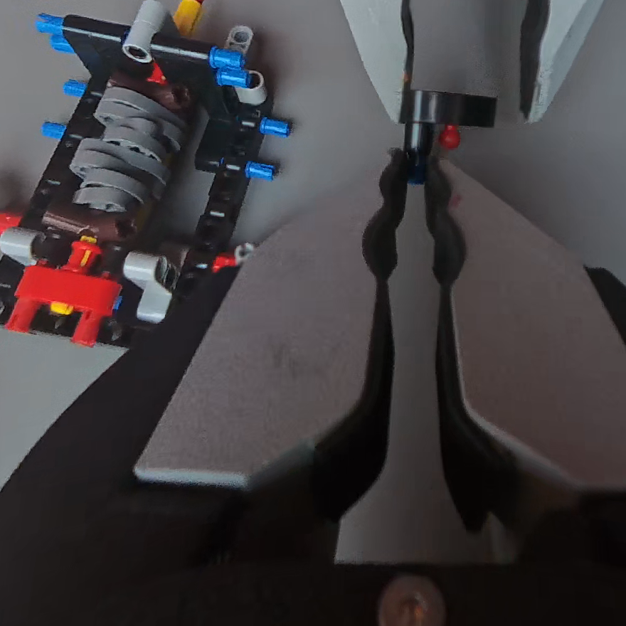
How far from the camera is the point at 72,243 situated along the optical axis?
0.159 meters

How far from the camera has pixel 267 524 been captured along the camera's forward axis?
6.6 cm

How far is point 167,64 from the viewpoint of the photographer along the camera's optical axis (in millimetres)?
157

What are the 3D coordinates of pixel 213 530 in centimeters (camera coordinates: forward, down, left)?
(6.8, 2.1, 0.9)

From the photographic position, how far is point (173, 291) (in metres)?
0.170

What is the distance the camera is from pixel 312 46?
0.629 feet

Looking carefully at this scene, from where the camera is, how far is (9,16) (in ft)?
0.672

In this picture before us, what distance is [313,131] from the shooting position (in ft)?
0.609

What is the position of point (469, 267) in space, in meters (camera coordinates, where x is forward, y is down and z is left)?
(0.093, -0.008, -0.027)

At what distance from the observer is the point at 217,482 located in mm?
71

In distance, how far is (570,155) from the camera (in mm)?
176
